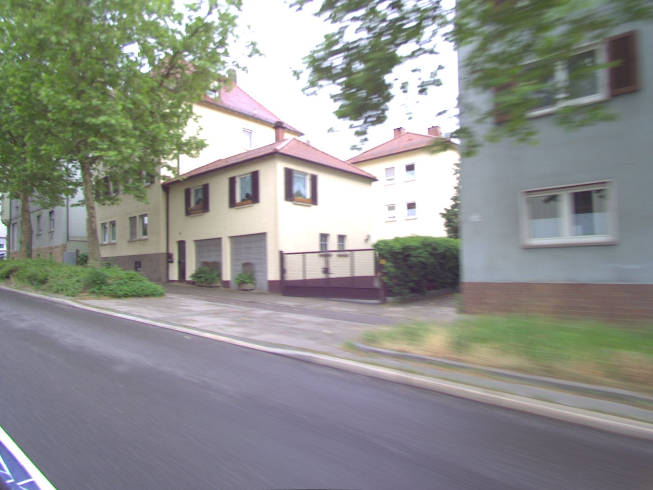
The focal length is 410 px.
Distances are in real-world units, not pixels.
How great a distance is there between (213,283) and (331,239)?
19.0ft

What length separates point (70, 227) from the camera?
3184 centimetres

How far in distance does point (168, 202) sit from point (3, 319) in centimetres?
1359

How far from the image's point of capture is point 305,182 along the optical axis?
18089 millimetres

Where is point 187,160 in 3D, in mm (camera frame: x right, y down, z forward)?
(-8006, -4727, 23206)

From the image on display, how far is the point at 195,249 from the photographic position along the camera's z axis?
20478mm

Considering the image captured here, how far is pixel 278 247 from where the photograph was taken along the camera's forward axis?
16392mm

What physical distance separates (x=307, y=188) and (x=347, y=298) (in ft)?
19.4

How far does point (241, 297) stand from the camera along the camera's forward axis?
15566 mm

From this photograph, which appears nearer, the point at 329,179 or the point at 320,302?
the point at 320,302

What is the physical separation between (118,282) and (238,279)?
5457 mm

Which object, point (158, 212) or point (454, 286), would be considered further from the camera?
point (158, 212)

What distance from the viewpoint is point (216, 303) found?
13071 mm

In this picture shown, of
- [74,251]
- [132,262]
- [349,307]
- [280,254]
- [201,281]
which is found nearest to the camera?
[349,307]

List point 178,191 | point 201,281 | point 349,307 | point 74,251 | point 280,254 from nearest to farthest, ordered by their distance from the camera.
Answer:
1. point 349,307
2. point 280,254
3. point 201,281
4. point 178,191
5. point 74,251

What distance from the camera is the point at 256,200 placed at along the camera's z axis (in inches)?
681

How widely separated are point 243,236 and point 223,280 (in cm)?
237

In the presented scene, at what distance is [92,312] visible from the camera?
397 inches

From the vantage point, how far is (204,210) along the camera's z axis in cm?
1963

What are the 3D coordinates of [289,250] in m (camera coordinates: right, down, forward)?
(-1.54, 0.24, 16.76)

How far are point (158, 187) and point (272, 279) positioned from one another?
994 centimetres

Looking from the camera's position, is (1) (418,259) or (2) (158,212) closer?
(1) (418,259)

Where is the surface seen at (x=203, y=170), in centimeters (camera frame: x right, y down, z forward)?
(-637, -371, 2081)
